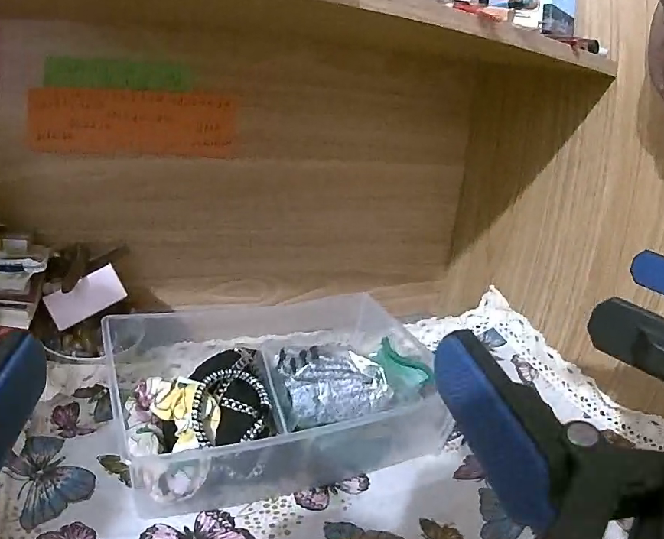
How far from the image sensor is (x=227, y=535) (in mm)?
271

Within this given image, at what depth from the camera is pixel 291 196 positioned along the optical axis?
0.507 metres

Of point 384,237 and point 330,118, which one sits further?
point 384,237

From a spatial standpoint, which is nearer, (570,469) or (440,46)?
(570,469)

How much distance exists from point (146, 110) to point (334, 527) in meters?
0.391

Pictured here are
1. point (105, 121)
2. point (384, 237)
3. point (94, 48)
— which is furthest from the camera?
point (384, 237)

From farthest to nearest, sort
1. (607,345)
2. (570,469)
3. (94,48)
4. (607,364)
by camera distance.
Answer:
(607,364) → (94,48) → (607,345) → (570,469)

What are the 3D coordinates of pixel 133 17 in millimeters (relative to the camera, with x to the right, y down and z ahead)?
(-166, -217, 336)

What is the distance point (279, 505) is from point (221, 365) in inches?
4.48

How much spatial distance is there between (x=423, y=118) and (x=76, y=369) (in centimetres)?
46.7

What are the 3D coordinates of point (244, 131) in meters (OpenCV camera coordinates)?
(-0.087, -0.139, 0.454)

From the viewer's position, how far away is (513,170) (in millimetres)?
531

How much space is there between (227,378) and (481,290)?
381 mm

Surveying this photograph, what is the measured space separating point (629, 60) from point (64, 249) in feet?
1.947

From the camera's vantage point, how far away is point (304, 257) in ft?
1.790

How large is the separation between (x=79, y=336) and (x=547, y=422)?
39.2 centimetres

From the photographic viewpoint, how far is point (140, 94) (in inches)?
15.35

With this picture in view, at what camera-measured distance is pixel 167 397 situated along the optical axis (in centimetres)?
29.9

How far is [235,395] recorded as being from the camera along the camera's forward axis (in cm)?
31.9

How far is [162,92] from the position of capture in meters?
0.400

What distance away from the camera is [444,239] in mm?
638

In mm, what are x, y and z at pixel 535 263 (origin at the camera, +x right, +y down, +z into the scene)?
(238, 0, 512)

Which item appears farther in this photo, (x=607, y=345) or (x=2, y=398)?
(x=607, y=345)
